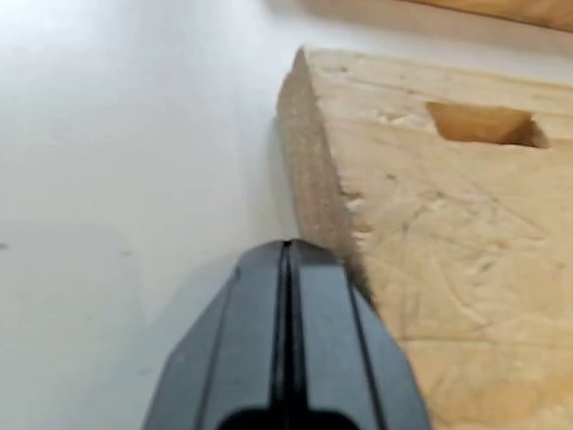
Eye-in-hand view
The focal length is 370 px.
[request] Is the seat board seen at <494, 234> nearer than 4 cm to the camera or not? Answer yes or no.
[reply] no
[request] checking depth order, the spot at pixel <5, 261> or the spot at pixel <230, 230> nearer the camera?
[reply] the spot at pixel <5, 261>
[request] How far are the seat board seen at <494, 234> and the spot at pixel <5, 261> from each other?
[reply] 12.0 cm
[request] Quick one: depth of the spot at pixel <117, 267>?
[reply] 9.2 cm
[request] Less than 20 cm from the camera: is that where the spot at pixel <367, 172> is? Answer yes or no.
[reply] yes
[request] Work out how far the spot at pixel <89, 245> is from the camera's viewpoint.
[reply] 9.3 cm
